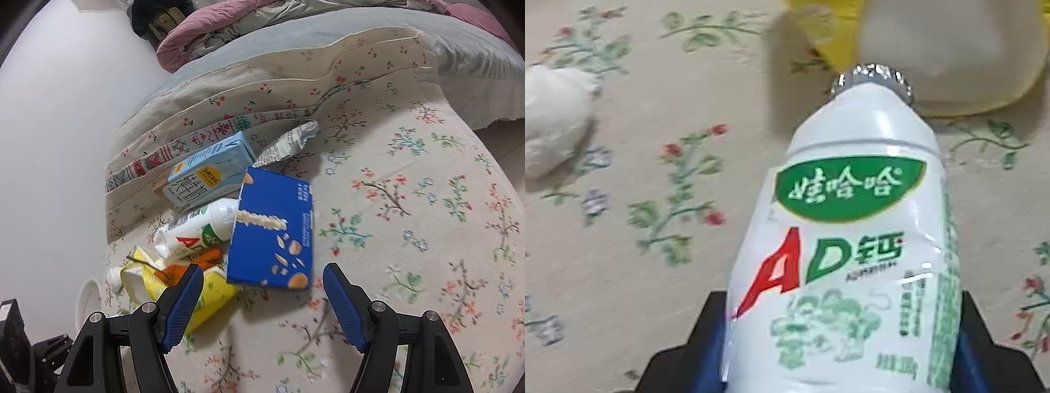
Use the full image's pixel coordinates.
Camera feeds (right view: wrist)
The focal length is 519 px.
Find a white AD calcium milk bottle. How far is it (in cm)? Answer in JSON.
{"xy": [852, 314], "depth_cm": 10.2}
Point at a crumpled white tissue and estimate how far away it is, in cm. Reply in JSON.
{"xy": [548, 119], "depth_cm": 15.7}
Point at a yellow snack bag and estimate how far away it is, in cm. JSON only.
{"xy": [945, 18], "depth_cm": 17.1}
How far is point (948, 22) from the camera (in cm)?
17.2
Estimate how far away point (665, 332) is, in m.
0.15
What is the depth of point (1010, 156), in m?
0.20
